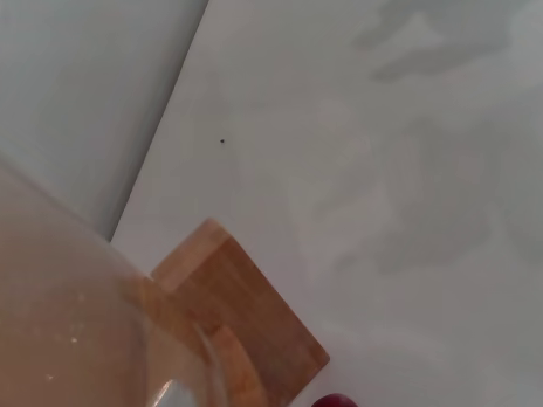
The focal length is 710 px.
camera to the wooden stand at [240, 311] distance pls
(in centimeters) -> The depth is 28.9 cm.
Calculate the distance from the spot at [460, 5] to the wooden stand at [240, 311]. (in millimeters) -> Straight line: 265 mm.
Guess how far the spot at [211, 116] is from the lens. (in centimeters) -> Somewhere near 47.3 cm.
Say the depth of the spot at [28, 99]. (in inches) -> About 15.8 in from the camera.
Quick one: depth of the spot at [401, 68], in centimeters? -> I'd estimate 43.7 cm.
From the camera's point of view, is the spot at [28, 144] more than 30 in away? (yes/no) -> No
